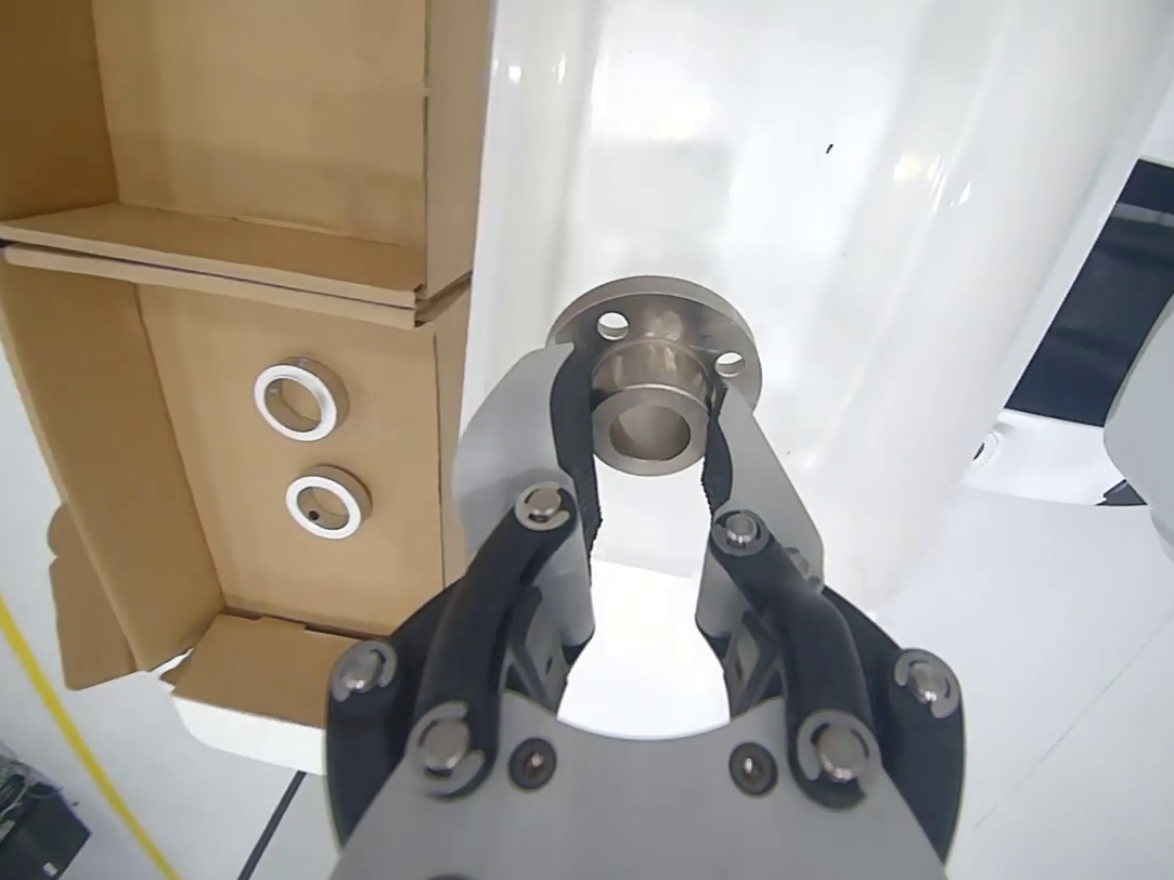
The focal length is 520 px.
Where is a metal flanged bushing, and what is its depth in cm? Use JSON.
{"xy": [660, 343], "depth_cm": 13.3}
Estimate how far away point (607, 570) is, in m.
0.355
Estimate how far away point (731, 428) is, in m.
0.117
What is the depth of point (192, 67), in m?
0.235
